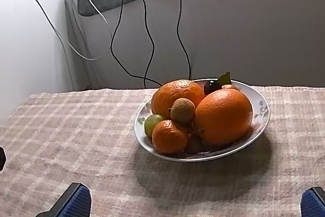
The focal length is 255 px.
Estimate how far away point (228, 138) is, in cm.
28.4
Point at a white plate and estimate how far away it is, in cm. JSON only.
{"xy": [258, 117], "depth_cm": 32.0}
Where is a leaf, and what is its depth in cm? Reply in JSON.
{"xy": [225, 79], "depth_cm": 37.1}
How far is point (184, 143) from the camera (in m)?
0.276
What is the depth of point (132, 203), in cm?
26.4
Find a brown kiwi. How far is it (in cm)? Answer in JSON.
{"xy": [183, 110], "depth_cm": 28.6}
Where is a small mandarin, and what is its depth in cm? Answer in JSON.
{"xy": [169, 136], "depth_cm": 26.9}
